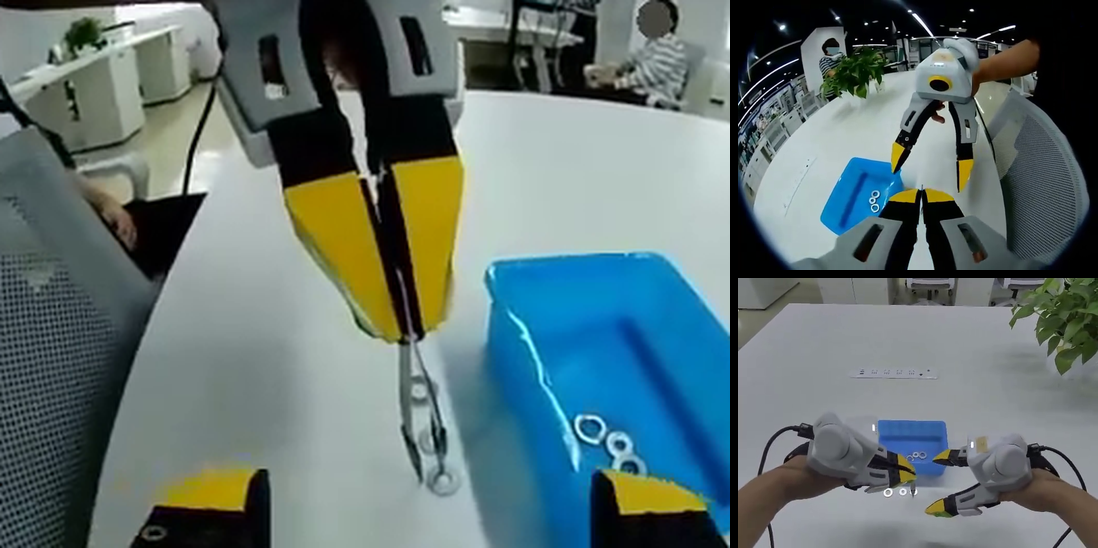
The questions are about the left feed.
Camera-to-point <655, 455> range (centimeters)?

17.3 cm

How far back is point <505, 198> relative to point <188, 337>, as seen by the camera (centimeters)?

12.8 cm

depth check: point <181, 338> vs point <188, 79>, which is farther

point <188, 79>

